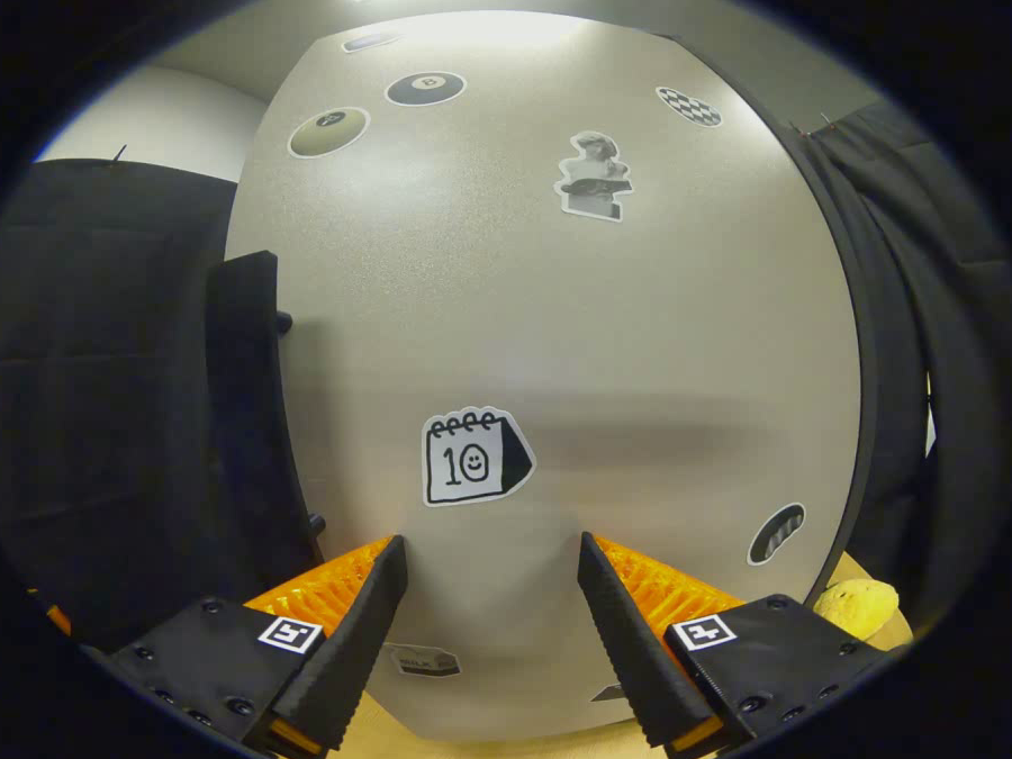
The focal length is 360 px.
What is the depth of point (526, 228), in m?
0.141
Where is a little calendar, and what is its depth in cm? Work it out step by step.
Position in the image: (480, 461)
Edges: (423, 459), (530, 450)
Span in pixels = sqrt((530 - 423)^2 + (459 - 450)^2) = 107 px
True span: about 4.4 cm
Depth = focal length * true span / span in pixels = 360 * 4.4 / 107 = 14.8 cm
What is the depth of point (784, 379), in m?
0.145
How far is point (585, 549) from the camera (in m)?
0.138
